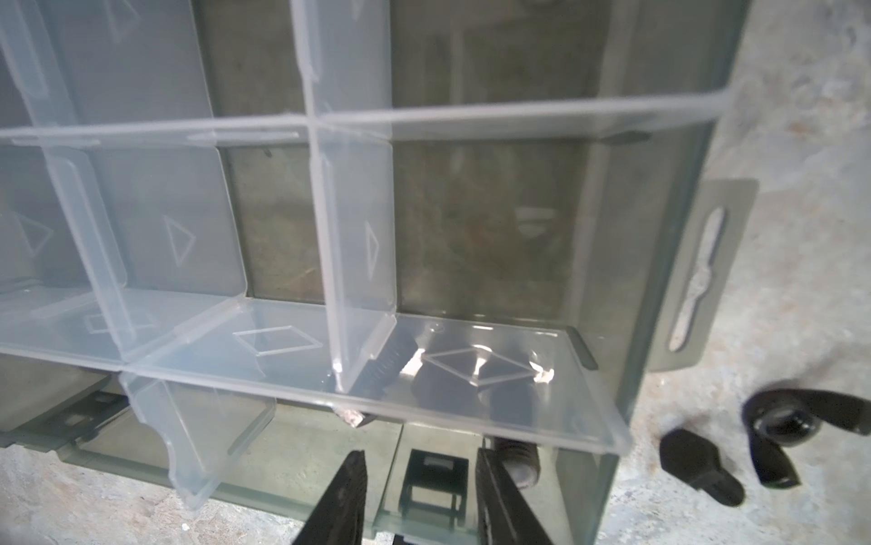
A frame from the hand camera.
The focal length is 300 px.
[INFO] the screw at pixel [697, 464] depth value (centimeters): 12.4
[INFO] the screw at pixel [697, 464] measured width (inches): 0.7
